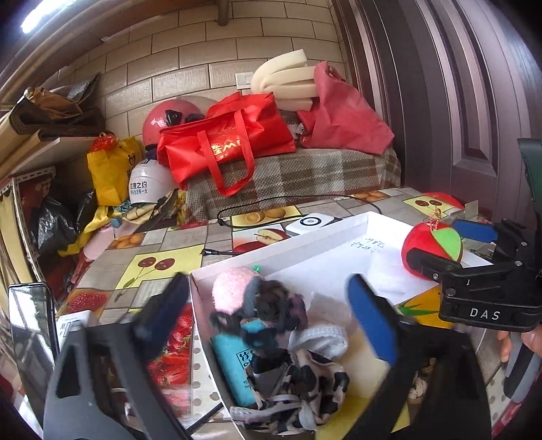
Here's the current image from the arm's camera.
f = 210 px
Verify: the surface at (x=164, y=323) has smaller depth from the camera than the surface at (x=309, y=96).
1: No
2: Yes
Answer:
2
Verify: the surface at (x=275, y=194) has smaller depth from the camera than the surface at (x=242, y=134).
1: No
2: Yes
Answer:
1
Verify: the surface at (x=90, y=237) has smaller depth from the camera than the surface at (x=285, y=376).
1: No
2: Yes
Answer:
1
Is the gap between the camera and the surface at (x=284, y=70) smaller than 100 cm?
1: No
2: Yes
Answer:
2
What's the spatial distance between the surface at (x=90, y=237) and the surface at (x=164, y=323)?
1: 84.3 cm
2: 254.8 cm
3: 48.5 cm
4: 146.6 cm
Answer:
1
